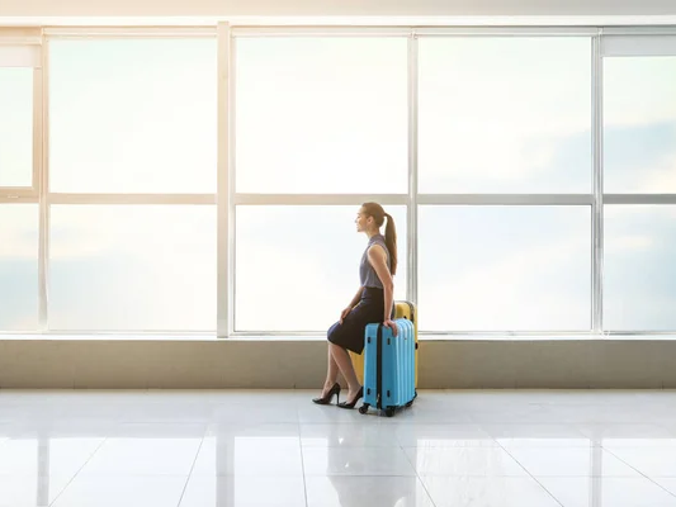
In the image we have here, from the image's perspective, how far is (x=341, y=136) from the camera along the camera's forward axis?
609cm

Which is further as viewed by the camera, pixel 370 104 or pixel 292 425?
pixel 370 104

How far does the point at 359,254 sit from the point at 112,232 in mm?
2210

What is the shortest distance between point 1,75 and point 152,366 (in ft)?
9.57

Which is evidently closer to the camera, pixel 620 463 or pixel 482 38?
pixel 620 463

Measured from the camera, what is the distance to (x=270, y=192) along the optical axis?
607 centimetres

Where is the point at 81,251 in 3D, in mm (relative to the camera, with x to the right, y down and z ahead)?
(-2276, -17, 6071)

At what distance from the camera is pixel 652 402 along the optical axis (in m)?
5.42

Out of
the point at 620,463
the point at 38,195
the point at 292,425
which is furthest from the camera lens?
the point at 38,195

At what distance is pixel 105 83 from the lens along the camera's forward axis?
6.05m

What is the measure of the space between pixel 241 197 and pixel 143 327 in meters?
1.47

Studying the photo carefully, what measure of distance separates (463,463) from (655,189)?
3669 mm

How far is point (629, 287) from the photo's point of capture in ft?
20.3

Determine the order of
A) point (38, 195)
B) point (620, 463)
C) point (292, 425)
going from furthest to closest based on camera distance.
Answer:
point (38, 195) > point (292, 425) > point (620, 463)

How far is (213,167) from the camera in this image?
6091 millimetres

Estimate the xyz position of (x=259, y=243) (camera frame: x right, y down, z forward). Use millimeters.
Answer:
(-702, -85, 6114)

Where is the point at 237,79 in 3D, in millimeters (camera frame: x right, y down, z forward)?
(-888, -1544, 6065)

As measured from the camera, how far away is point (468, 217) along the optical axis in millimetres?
6153

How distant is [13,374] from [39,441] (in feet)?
6.67

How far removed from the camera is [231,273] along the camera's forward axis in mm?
6088

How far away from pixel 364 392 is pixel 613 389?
2.42m

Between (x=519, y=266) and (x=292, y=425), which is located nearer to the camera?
(x=292, y=425)

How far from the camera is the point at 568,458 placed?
12.6ft
